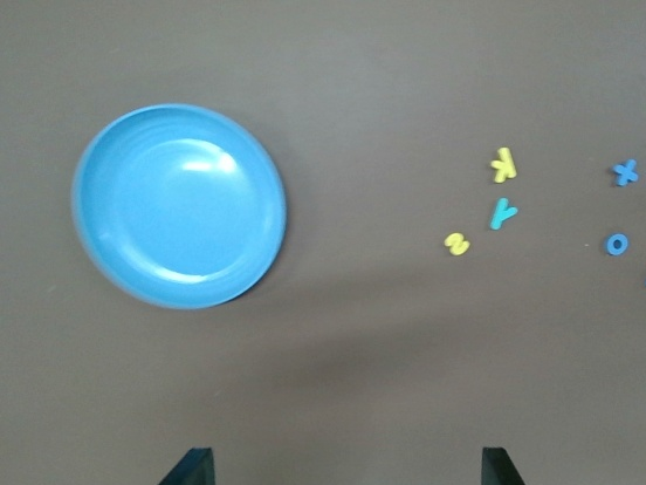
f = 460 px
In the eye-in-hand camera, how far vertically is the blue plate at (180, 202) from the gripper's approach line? up 12.2 cm
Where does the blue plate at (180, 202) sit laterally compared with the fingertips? left 19.1 cm
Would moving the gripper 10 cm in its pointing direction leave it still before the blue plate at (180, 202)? yes
